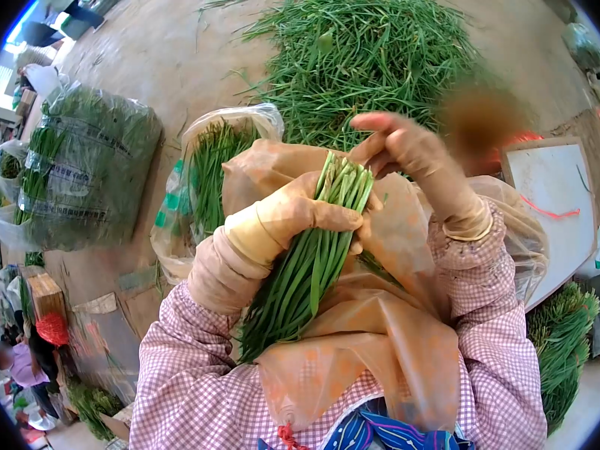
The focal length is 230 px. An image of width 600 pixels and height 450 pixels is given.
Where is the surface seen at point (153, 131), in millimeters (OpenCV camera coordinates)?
(-565, -359, 697)

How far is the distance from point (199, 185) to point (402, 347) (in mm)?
756

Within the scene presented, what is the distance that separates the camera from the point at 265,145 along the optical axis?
305 millimetres

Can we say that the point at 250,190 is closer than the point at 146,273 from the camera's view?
Yes

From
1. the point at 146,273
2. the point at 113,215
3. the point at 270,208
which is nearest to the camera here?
the point at 270,208

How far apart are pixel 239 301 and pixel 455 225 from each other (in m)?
0.257

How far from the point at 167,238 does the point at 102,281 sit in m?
0.677

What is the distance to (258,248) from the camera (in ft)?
0.740

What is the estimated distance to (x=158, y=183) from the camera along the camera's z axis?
77.3 centimetres

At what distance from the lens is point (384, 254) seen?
1.022ft

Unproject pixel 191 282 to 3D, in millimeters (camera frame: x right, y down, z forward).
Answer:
(-125, 66, 239)

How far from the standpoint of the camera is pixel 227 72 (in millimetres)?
748

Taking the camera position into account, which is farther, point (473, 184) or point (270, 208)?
point (473, 184)

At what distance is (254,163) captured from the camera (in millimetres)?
286

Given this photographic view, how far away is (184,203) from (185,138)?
22.4cm

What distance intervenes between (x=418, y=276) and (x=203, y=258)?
32.2 cm

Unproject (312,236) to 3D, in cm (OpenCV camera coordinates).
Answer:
(1.2, 1.1, 22.7)

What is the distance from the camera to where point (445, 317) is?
0.292 metres

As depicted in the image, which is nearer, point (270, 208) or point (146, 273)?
point (270, 208)

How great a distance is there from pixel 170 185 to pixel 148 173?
214mm

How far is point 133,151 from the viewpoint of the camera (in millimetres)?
623

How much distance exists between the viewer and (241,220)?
221mm

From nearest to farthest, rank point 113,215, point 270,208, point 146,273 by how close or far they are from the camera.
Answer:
point 270,208
point 113,215
point 146,273
